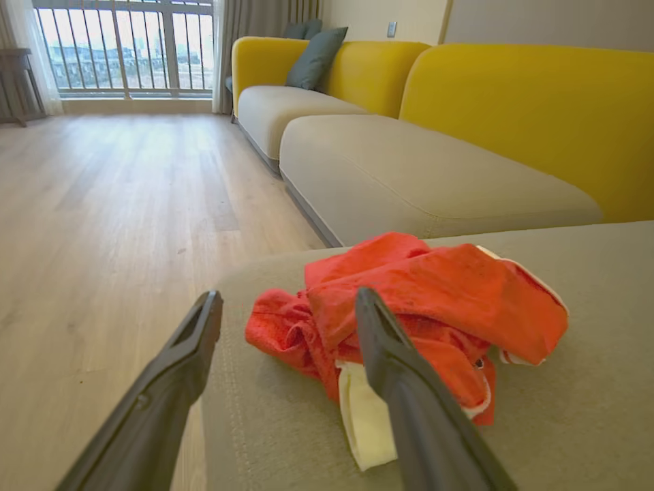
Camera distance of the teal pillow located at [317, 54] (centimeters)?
237.8cm

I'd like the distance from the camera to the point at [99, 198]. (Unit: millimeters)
1424mm

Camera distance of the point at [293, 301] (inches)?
11.8in

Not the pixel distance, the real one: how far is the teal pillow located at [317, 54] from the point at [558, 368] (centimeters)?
252.3cm

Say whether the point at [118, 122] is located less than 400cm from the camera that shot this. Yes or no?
yes

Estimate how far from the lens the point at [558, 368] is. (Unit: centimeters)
33.9cm

